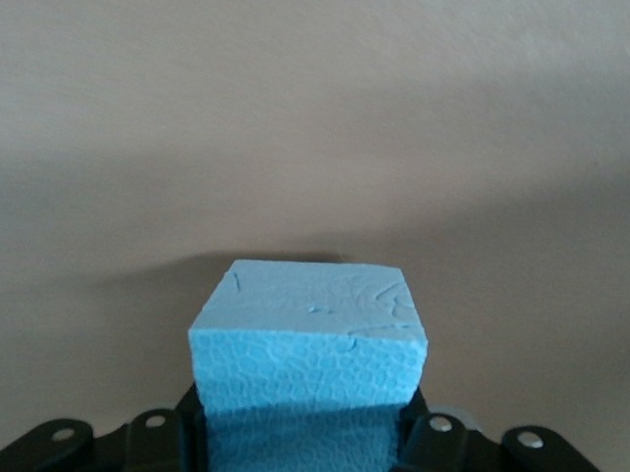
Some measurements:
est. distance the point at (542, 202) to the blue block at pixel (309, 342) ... 14.3 centimetres.
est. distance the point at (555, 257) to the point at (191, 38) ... 18.3 centimetres.
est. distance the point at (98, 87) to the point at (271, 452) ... 14.4 centimetres.
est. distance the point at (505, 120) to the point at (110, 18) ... 16.1 centimetres.
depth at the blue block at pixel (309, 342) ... 12.2 centimetres.
